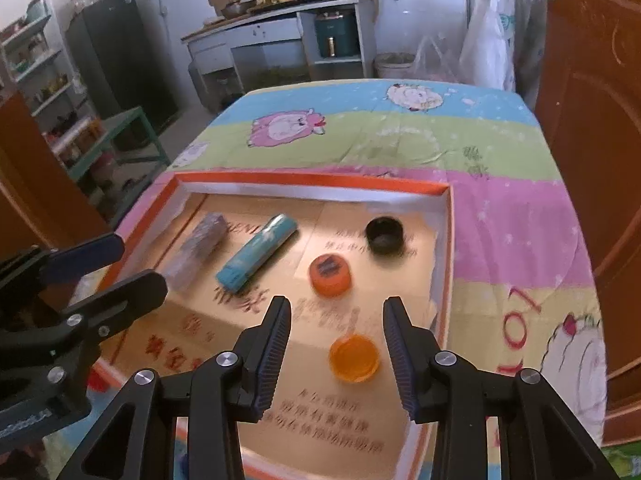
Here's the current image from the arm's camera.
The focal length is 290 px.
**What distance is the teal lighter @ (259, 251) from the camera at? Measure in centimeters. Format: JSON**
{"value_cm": 22}

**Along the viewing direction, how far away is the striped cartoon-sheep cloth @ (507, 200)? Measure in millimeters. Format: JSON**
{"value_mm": 239}

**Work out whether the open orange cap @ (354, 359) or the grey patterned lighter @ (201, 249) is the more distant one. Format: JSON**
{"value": "grey patterned lighter"}

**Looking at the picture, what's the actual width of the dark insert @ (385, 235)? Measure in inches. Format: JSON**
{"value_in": 1}

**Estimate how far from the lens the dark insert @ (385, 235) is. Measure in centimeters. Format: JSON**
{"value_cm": 21}

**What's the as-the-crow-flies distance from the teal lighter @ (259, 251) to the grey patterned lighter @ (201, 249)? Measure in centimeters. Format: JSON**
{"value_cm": 6}

